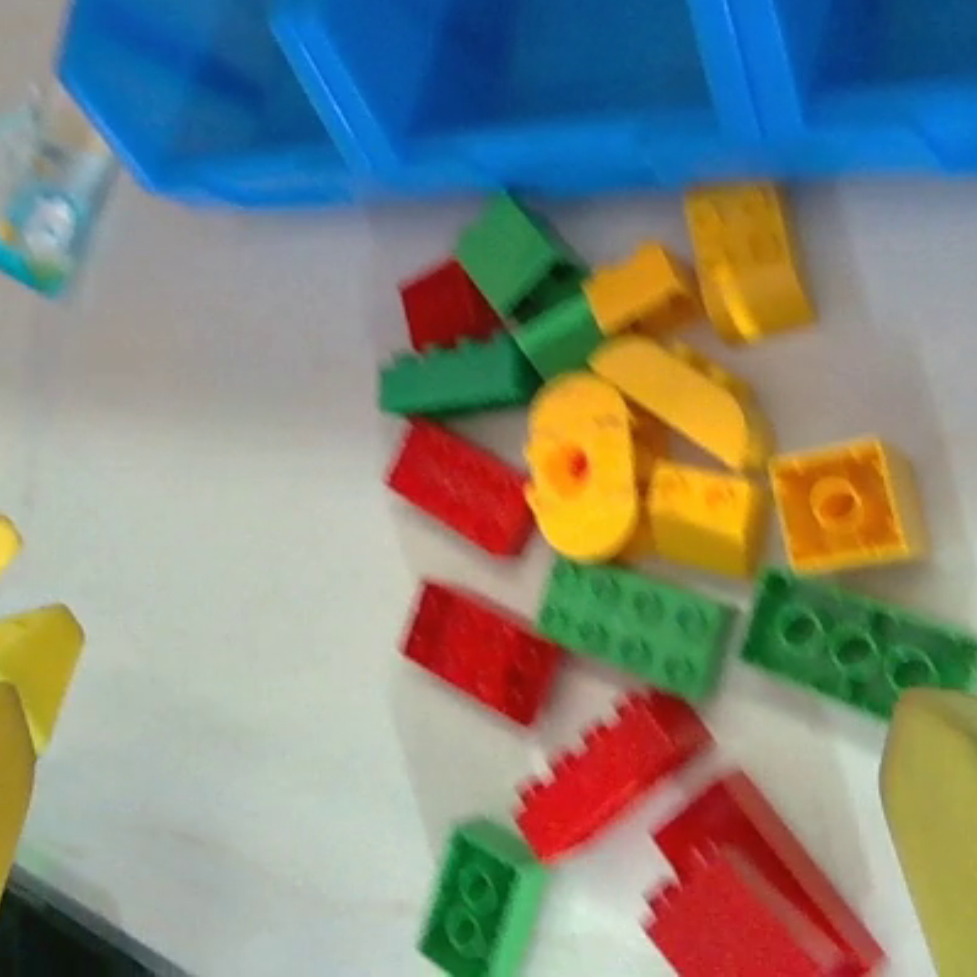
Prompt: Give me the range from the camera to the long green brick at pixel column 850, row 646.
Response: The depth of the long green brick at pixel column 850, row 646 is 28.1 centimetres.

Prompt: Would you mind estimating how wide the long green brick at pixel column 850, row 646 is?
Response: Measured across, the long green brick at pixel column 850, row 646 comes to 3.0 centimetres.

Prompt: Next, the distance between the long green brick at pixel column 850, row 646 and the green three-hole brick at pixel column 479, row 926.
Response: distance from the long green brick at pixel column 850, row 646 to the green three-hole brick at pixel column 479, row 926 is roughly 16.1 centimetres

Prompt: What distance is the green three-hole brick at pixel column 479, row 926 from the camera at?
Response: In camera coordinates, the green three-hole brick at pixel column 479, row 926 has a depth of 33.1 centimetres.

